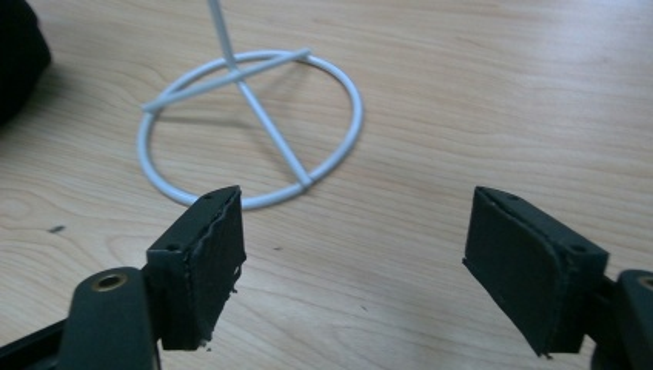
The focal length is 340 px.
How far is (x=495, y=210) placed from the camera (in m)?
0.084

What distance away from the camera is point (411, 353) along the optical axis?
121 millimetres

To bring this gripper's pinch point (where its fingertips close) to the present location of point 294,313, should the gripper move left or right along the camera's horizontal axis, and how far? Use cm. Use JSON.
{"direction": "left", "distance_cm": 2.1}

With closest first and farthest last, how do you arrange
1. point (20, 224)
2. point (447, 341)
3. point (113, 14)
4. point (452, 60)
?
1. point (447, 341)
2. point (20, 224)
3. point (452, 60)
4. point (113, 14)

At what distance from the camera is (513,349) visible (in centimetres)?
11.9

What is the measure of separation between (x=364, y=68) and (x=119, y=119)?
16.3 cm

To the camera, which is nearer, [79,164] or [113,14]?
[79,164]

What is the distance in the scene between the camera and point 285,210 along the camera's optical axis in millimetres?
162

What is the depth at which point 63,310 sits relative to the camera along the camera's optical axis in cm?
14.0

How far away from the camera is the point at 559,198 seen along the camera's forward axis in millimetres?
155

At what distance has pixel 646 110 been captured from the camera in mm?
186

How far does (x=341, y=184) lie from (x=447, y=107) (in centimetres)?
8.4

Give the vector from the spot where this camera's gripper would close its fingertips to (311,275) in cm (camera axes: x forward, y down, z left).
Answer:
(3.0, 3.0, 1.5)

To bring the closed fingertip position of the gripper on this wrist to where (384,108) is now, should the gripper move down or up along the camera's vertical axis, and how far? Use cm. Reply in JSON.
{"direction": "up", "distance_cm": 5.5}

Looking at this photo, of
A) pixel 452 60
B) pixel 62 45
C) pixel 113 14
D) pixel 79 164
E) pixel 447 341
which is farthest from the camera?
pixel 113 14

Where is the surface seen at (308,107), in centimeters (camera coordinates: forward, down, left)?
(20.6, -4.9, 1.0)

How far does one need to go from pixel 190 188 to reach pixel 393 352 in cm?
12.4

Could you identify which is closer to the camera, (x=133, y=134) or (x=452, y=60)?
(x=133, y=134)

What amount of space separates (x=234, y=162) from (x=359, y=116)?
0.245 ft

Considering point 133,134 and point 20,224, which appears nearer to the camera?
point 20,224

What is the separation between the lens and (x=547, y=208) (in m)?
0.153

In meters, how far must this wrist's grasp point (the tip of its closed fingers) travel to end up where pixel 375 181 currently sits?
0.060

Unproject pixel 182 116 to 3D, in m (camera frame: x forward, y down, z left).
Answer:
(0.210, -0.044, 0.090)

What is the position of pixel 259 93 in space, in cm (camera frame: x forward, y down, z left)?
(21.8, -6.0, 4.3)

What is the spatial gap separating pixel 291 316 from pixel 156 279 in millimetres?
78

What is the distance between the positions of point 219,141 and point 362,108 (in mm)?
86

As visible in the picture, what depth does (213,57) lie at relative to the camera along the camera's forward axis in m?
0.249
